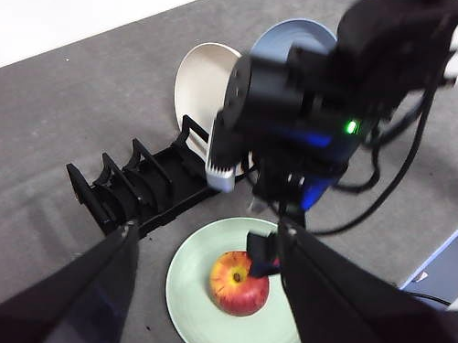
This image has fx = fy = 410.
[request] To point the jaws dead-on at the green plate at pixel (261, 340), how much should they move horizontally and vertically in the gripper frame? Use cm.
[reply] right 6.1 cm, down 30.8 cm
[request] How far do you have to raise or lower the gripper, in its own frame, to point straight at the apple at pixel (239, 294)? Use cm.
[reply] down 24.8 cm
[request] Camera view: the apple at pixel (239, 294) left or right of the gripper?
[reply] right
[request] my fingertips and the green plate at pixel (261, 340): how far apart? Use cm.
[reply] 41.6 cm
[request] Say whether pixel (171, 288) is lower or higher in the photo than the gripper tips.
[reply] lower
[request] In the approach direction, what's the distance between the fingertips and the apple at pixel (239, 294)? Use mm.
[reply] 278 mm
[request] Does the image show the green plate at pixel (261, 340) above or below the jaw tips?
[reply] below
